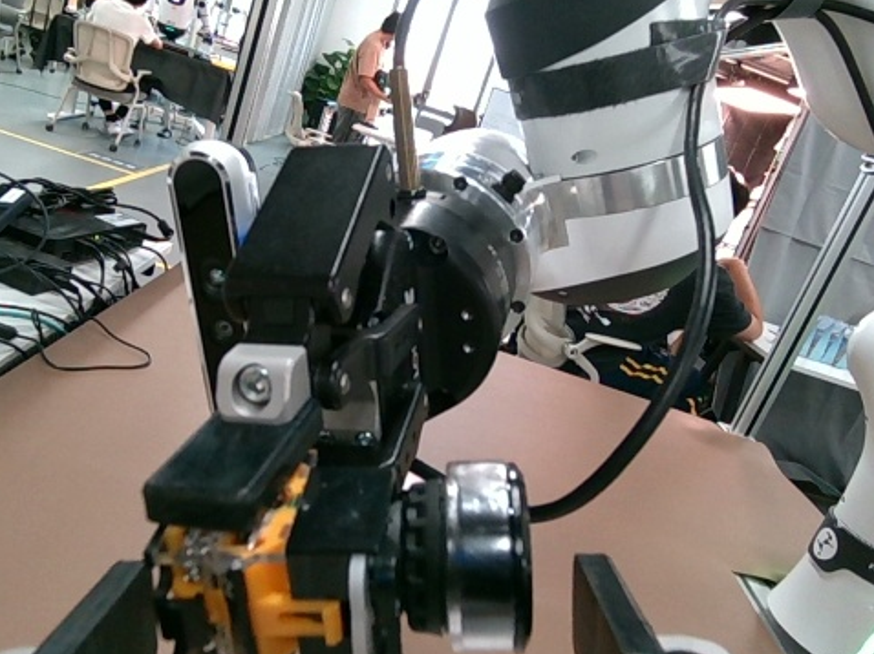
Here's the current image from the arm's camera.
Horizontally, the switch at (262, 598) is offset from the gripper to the left.
